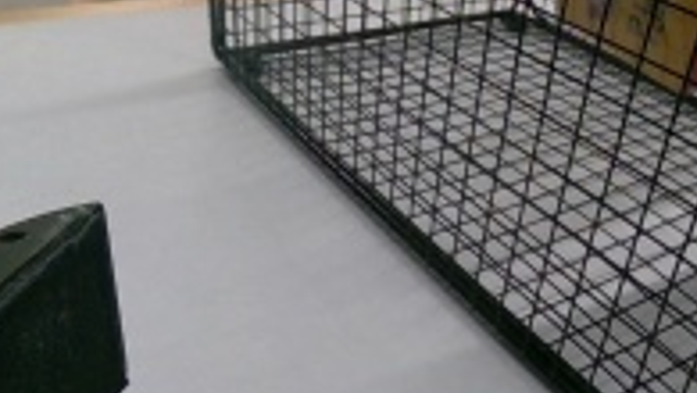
1. If I'm looking through this camera, how far away is the surface at x=552, y=323? Tell me briefly.
Looks like 0.266 metres.
2. checking depth order, the surface at x=366, y=248 or the surface at x=12, y=148 nearer the camera? Tell me briefly.
The surface at x=366, y=248 is nearer the lens.
3. What's the range from the camera to the surface at x=384, y=237? Tell me briefly.
It's roughly 0.310 metres from the lens.
4. The surface at x=126, y=73 closer than the surface at x=402, y=209? Write 1 for yes and 0 for no.
0
5. what is distance of the surface at x=402, y=194 to the camera
Tell me briefly.
About 0.331 metres from the camera.
